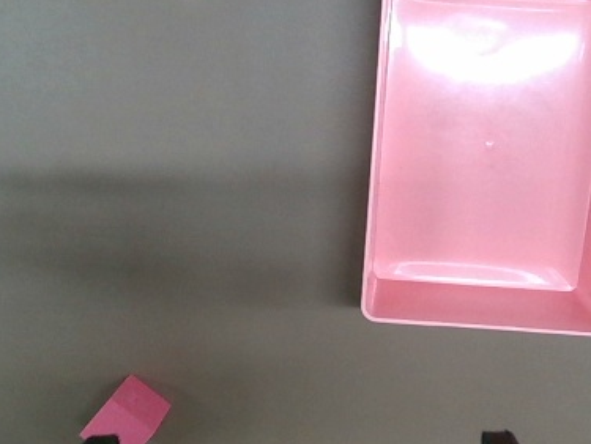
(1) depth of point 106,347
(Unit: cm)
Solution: approx. 71.7 cm
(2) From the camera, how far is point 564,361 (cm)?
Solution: approx. 65.1 cm
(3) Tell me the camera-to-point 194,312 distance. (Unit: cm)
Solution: approx. 69.4 cm
